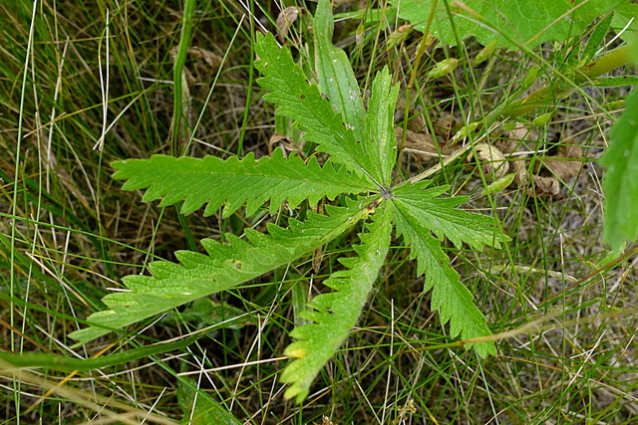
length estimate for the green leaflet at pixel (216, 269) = 7 centimetres
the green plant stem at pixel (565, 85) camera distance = 22 centimetres
